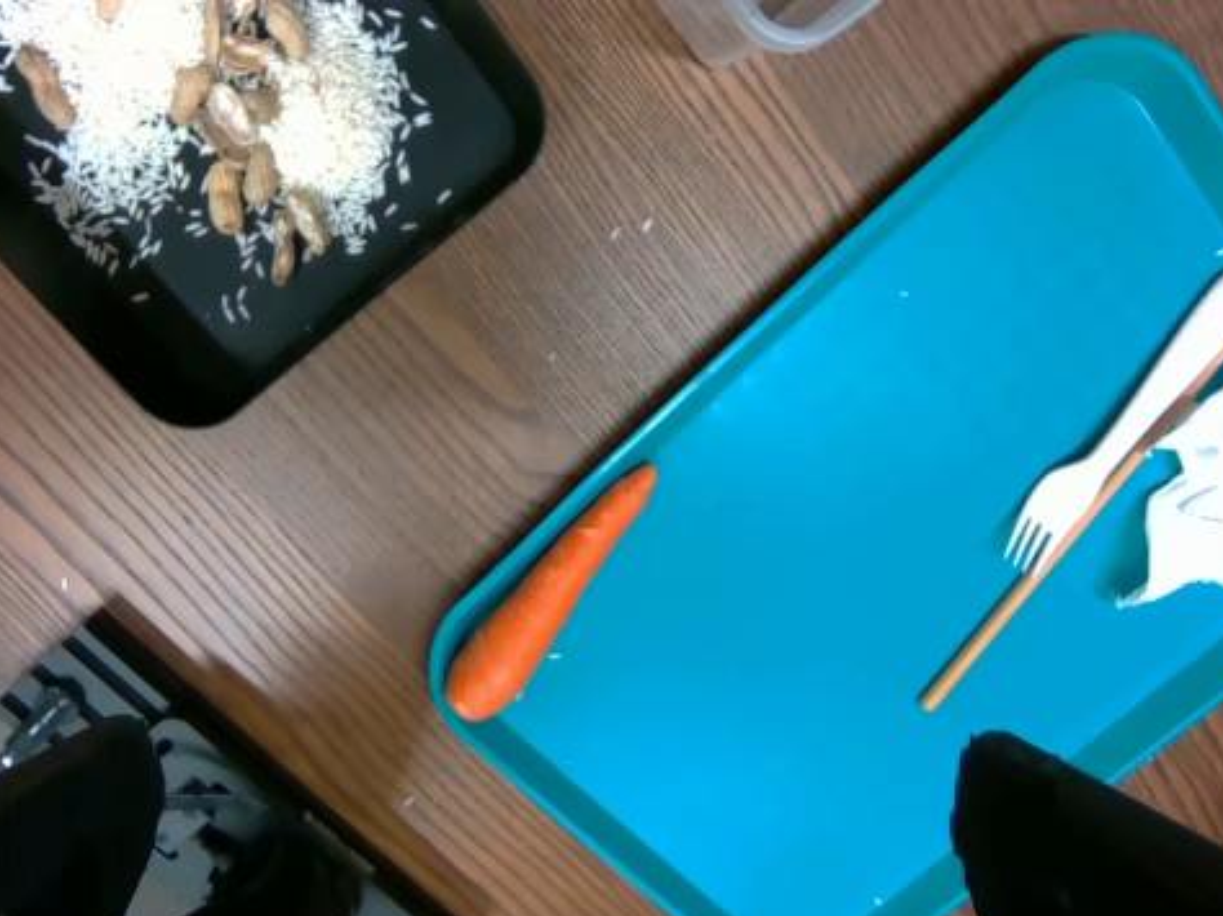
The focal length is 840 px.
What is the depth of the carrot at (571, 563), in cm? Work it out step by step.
True size ≈ 13.4 cm
Edges: (460, 712), (646, 465)
Apparent size = √((646 - 460)² + (712 - 465)²) = 309 px
Distance from the camera = focal length × true size / apparent size = 840 × 13.4 / 309 = 36.4 cm
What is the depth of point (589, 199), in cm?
33.8
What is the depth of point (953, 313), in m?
0.36
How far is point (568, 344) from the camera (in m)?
0.35
